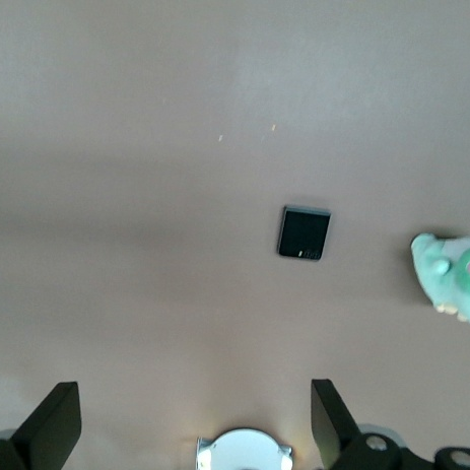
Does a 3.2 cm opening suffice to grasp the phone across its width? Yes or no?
no
